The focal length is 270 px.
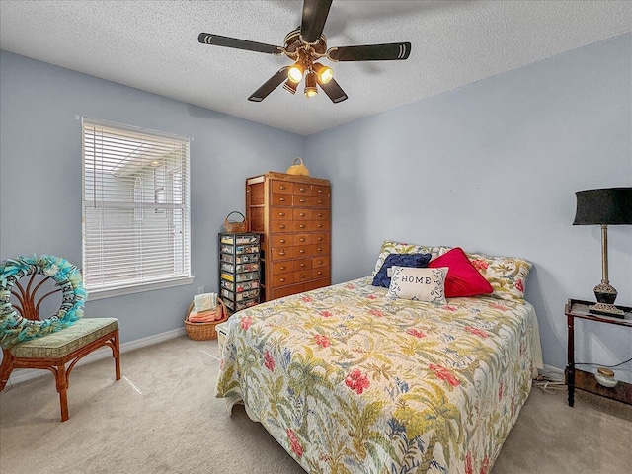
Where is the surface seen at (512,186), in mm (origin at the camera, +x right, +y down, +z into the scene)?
(1767, -459, 2449)

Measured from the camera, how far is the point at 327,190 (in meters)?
3.98

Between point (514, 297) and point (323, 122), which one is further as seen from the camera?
point (323, 122)

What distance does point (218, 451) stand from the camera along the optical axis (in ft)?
5.01

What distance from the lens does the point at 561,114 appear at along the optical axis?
86.6 inches

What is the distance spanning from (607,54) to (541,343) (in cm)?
229

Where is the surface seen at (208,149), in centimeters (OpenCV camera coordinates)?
(-130, -106, 329)

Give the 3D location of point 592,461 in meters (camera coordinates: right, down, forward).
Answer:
(1.48, 1.21, 1.46)

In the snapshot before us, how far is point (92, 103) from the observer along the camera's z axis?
2.52 m

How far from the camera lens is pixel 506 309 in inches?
77.8

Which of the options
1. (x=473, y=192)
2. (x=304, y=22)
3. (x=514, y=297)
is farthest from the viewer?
(x=473, y=192)

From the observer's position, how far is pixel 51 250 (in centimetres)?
236

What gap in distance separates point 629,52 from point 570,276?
5.45 ft

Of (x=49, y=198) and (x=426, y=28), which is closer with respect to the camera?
(x=426, y=28)

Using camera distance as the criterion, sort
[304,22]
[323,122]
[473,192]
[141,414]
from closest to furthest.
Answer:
1. [304,22]
2. [141,414]
3. [473,192]
4. [323,122]

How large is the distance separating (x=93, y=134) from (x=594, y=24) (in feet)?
13.4

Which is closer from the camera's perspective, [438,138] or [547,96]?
[547,96]

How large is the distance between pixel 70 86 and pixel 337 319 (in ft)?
9.98

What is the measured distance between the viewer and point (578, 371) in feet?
6.57

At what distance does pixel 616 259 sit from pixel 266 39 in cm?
307

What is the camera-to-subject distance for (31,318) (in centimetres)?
210

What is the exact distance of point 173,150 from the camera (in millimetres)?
3088

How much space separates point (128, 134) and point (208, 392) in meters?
2.56
